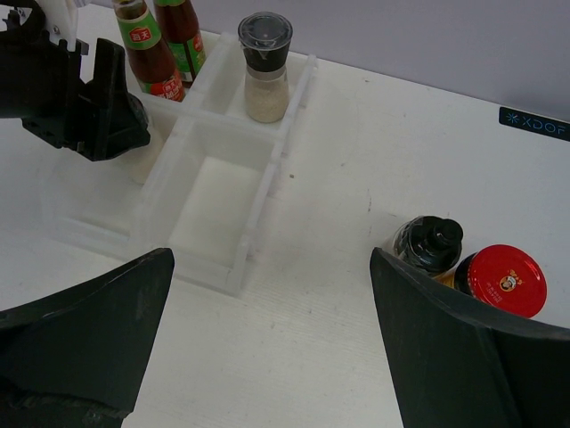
### Which is more close to camera, the surface at <137, 382> or the white tray located at <218, 197>?
1: the white tray located at <218, 197>
2: the surface at <137, 382>
2

### Can you tell how far the surface at <227, 203> is from the camera?
1: 28 inches
2: 18 inches
2

### how far is the counter located at <356, 339> from the white tray located at <218, 197> in real life
1: 19 inches
2: 38 inches
3: 10 inches
3

### For this image, determine the depth of the counter located at <356, 339>.
1: 10 inches
2: 16 inches
3: 4 inches
4: 6 inches
2

### Need depth of the surface at <315, 168> from the camera.
1: 13 inches
2: 28 inches
3: 40 inches
4: 19 inches
4

### What's the depth of the surface at <466, 183> in this frame?
1: 89 inches
2: 53 inches
3: 32 inches
4: 19 inches
4

### What's the camera's distance to the surface at <140, 54>?
1: 15 inches
2: 7 inches
1

